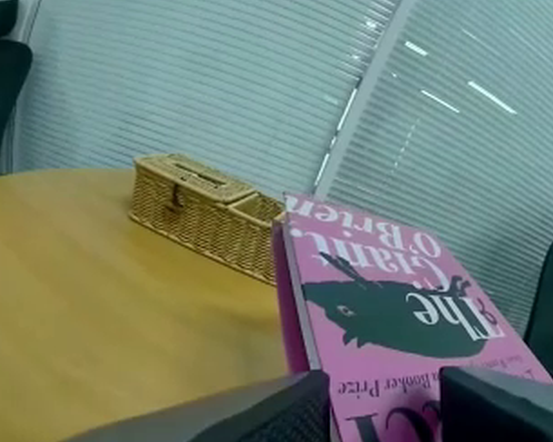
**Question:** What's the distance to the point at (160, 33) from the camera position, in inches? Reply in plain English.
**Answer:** The point at (160, 33) has a depth from the camera of 25.9in.

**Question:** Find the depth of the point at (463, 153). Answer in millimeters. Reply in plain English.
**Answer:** The point at (463, 153) appears at a camera distance of 628mm.

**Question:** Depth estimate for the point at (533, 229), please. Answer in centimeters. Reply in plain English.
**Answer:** Measured from the camera, the point at (533, 229) is 64.8cm away.

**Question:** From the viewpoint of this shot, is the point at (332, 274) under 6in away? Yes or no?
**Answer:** Yes

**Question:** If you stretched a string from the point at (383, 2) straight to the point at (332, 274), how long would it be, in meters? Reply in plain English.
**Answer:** The distance separating the point at (383, 2) and the point at (332, 274) is roughly 0.734m.

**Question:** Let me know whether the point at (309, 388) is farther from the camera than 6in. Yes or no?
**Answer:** No

